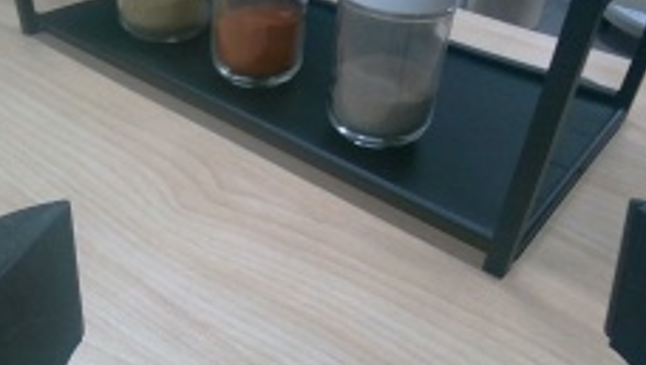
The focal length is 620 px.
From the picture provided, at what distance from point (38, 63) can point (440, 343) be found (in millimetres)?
356

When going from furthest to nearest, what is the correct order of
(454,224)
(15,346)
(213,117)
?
(213,117) > (454,224) > (15,346)

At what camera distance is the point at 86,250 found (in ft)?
0.95

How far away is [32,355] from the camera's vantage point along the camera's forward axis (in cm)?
7.9

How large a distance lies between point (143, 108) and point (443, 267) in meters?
0.22

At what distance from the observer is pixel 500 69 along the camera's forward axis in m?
0.47

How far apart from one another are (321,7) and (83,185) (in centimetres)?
30.6

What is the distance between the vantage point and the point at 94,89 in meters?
0.42

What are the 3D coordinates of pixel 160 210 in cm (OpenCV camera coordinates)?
(-8.5, 1.5, 31.8)

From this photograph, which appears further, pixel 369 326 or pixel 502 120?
pixel 502 120

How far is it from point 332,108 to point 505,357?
0.17 m

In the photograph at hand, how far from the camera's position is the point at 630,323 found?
0.312 ft

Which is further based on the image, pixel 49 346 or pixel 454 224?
pixel 454 224

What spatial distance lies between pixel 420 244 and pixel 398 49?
0.330 ft

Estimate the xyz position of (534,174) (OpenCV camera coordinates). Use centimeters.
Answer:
(8.7, -0.4, 25.9)

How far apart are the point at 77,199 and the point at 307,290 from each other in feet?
0.44

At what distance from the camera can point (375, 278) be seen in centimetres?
29.1

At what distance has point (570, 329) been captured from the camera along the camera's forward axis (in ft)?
0.91

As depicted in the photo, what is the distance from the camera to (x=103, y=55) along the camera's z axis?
1.458 feet

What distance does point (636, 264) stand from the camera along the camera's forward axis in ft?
0.31

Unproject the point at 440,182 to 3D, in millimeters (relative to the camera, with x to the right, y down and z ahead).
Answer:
(64, 0, 341)

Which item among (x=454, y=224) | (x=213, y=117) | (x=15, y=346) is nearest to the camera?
(x=15, y=346)

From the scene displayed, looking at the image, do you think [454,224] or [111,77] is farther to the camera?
[111,77]
